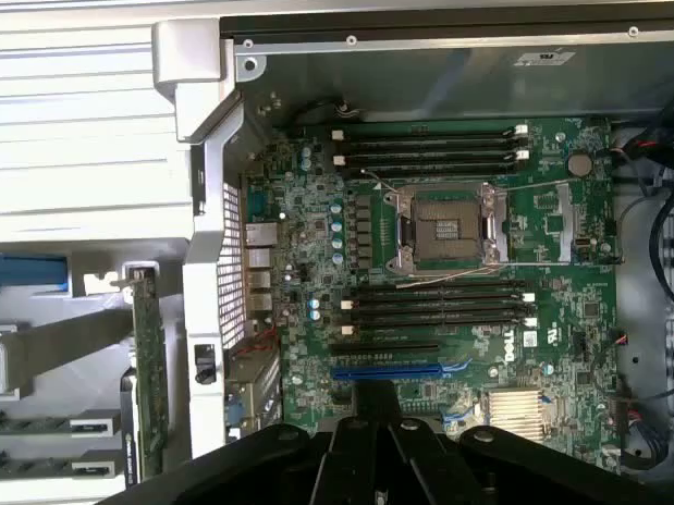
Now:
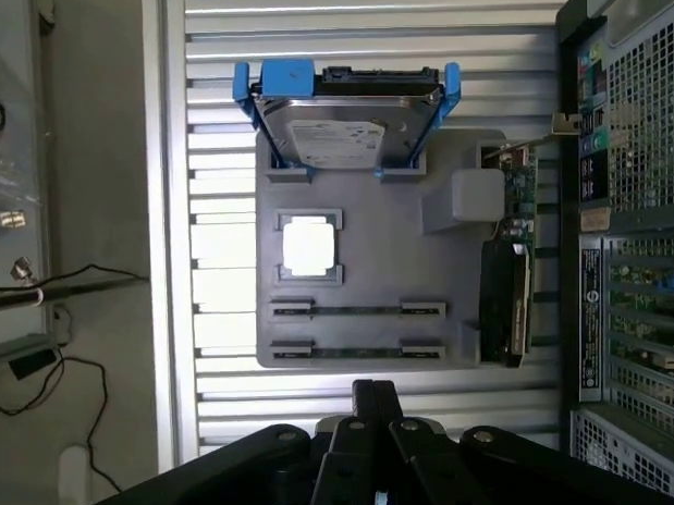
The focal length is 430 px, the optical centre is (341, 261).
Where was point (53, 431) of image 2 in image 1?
out of view
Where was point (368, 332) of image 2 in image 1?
[56, 442]
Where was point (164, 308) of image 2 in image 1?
out of view
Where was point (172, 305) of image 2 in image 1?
out of view
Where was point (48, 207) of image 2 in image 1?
out of view
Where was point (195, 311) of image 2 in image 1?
out of view
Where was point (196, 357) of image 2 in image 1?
out of view
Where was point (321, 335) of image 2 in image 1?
[11, 446]
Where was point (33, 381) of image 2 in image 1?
out of view
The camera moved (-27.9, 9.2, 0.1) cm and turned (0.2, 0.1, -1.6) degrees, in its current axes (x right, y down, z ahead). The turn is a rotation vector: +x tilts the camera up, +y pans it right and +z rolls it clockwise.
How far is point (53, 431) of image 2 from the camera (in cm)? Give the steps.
In image 1: out of view, so can't triangulate
Depth ≈ 126.8 cm
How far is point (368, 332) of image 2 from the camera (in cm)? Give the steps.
In image 1: (56, 442)
Lens distortion: small
Corrected for the turn = (56, 442) rotated by (-0.2, -0.1, 1.6) degrees = (50, 436)
Parallax in x = 50 − 368 = -318 px
Pixels from centre = 50 − 341 = -291 px
Depth = (focal length × move right − pixels from centre × move ahead) ÷ parallax = (430 × (-27.9) − (-291) × 0.1) ÷ (-318) = (-11997 − (-29.1)) ÷ (-318) = -11967.9 ÷ (-318) = 37.6 cm
